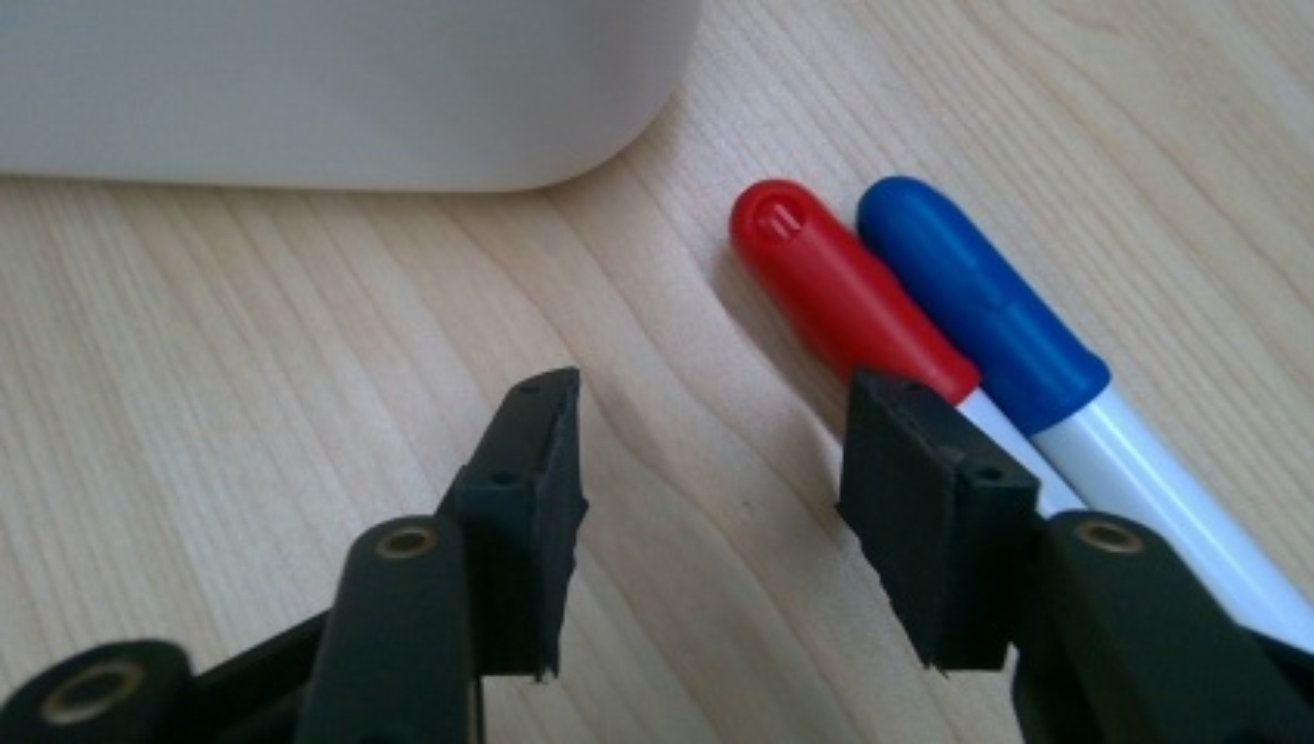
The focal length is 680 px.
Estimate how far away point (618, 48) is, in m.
0.08
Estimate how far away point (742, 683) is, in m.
0.11
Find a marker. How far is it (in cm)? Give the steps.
Position in the image: (1045, 379)
Endpoints: (1048, 457), (1118, 395)
Apparent span = √((1118 − 1048)² + (457 − 395)²) = 94 px
True span ≈ 1.5 cm
Distance from the camera = focal length × true span / apparent span = 680 × 1.5 / 94 = 10.9 cm
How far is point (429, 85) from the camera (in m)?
0.08
